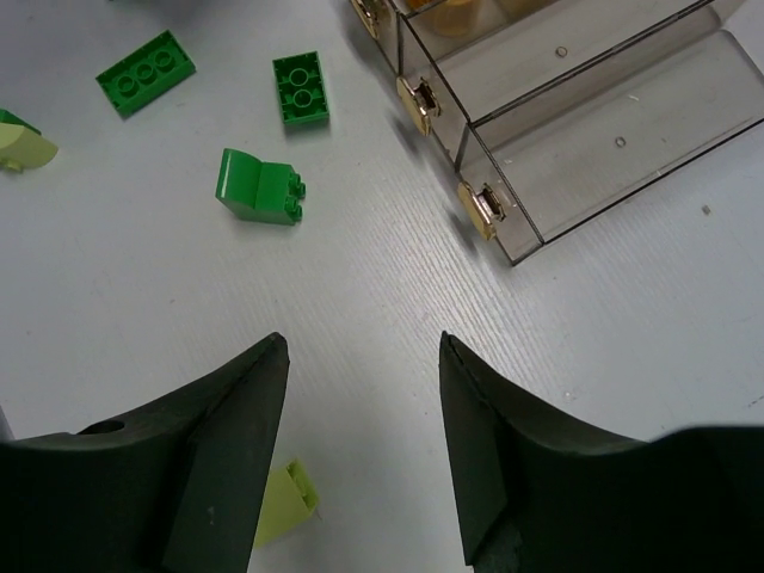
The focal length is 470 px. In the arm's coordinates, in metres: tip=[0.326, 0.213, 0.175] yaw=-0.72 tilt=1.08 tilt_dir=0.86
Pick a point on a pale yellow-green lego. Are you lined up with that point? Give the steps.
Pale yellow-green lego: at (25, 149)
Where the gripper would land if it went straight down: (378, 365)
Gap right in the image ≈ -0.244 m
Gap up in the image ≈ 0.143 m
Image right, in the arm's axes = (cos(yaw), sin(yaw)) = (cos(-0.72), sin(-0.72)) = (0.752, -0.659)
Image up, in the arm's axes = (-sin(yaw), cos(yaw)) = (0.659, 0.752)
Move = gap right × image right + gap up × image up = -0.244 × (0.752, -0.659) + 0.143 × (0.659, 0.752) = (-0.089, 0.268) m
Target = tip + move = (0.326, 0.213) + (-0.089, 0.268) = (0.237, 0.481) m
Distance to move = √((-0.089)² + 0.268²) = 0.282 m
Lined up (within 0.02 m)? 0.282 ≥ 0.02, so no
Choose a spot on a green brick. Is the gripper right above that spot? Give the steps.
Green brick: at (158, 66)
Where the gripper would land if it went straight down: (378, 365)
Gap right in the image ≈ -0.160 m
Gap up in the image ≈ 0.210 m
Image right, in the arm's axes = (cos(yaw), sin(yaw)) = (cos(-0.72), sin(-0.72)) = (0.752, -0.659)
Image up, in the arm's axes = (-sin(yaw), cos(yaw)) = (0.659, 0.752)
Move = gap right × image right + gap up × image up = -0.160 × (0.752, -0.659) + 0.210 × (0.659, 0.752) = (0.018, 0.263) m
Target = tip + move = (0.326, 0.213) + (0.018, 0.263) = (0.344, 0.476) m
Distance to move = √(0.018² + 0.263²) = 0.264 m
Lined up (within 0.02 m)? 0.264 ≥ 0.02, so no
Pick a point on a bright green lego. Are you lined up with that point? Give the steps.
Bright green lego: at (264, 191)
Where the gripper would land if it went straight down: (378, 365)
Gap right in the image ≈ -0.072 m
Gap up in the image ≈ 0.106 m
Image right, in the arm's axes = (cos(yaw), sin(yaw)) = (cos(-0.72), sin(-0.72)) = (0.752, -0.659)
Image up, in the arm's axes = (-sin(yaw), cos(yaw)) = (0.659, 0.752)
Move = gap right × image right + gap up × image up = -0.072 × (0.752, -0.659) + 0.106 × (0.659, 0.752) = (0.016, 0.127) m
Target = tip + move = (0.326, 0.213) + (0.016, 0.127) = (0.342, 0.340) m
Distance to move = √(0.016² + 0.127²) = 0.128 m
Lined up (within 0.02 m)? 0.128 ≥ 0.02, so no
